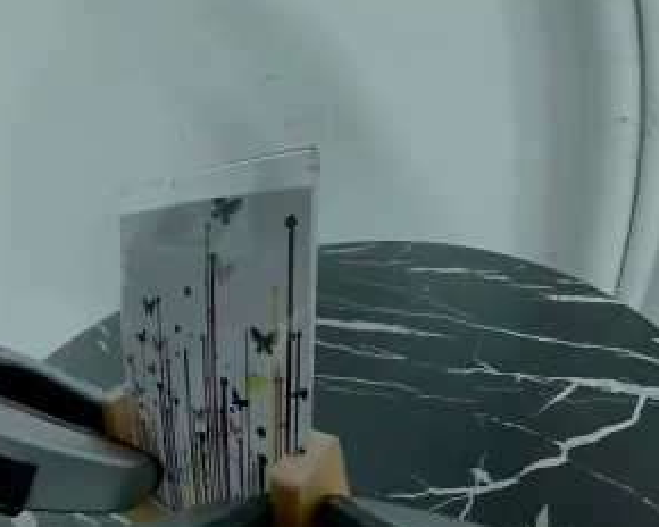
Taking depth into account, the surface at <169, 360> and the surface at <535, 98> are 84.9 cm apart.
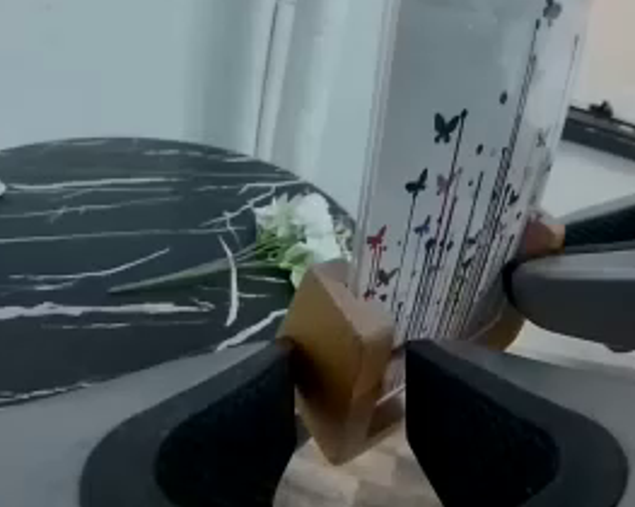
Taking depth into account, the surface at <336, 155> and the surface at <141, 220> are 74.2 cm apart.
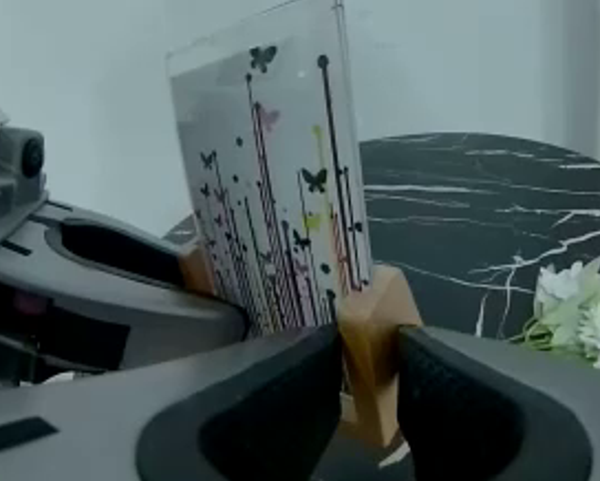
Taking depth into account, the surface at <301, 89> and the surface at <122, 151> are 73.2 cm apart.
